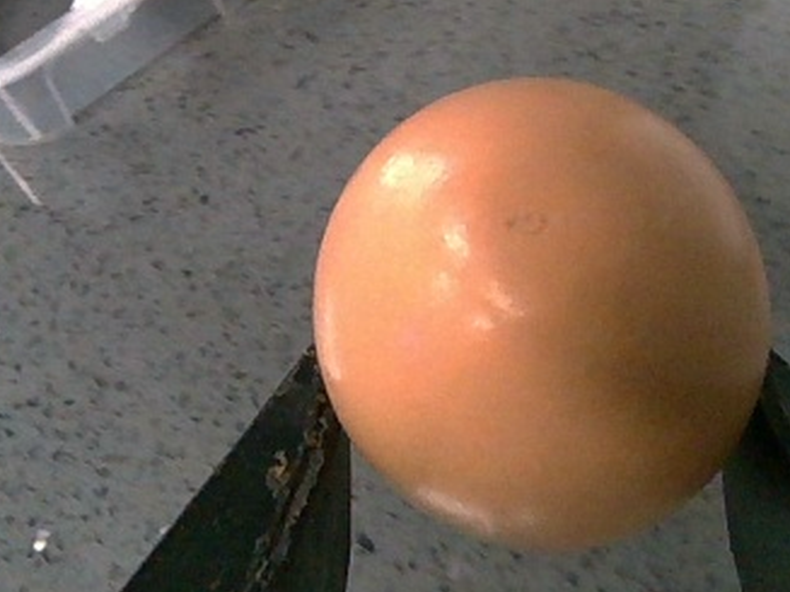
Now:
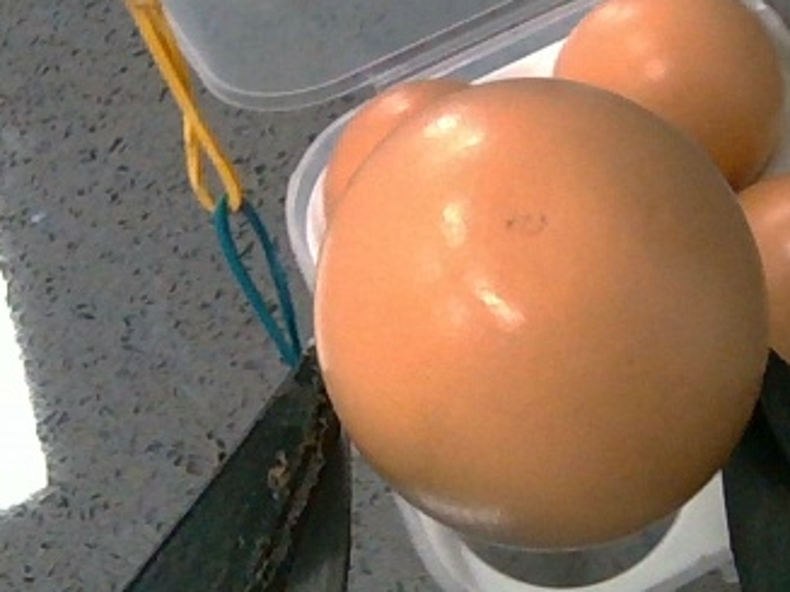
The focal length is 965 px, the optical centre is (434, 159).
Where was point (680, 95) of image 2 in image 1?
out of view
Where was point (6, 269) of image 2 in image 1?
out of view
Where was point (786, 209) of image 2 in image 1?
out of view
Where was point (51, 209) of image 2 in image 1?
out of view
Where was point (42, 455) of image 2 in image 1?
out of view
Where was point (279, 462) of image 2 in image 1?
on the gripper
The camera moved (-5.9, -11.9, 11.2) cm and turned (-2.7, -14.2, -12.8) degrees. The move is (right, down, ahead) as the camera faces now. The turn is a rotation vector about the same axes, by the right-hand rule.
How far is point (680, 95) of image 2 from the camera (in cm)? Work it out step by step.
Same point in image 1: out of view, so can't triangulate
Depth ~ 16.0 cm
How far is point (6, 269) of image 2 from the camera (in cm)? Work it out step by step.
Same point in image 1: out of view, so can't triangulate
Depth ~ 23.1 cm
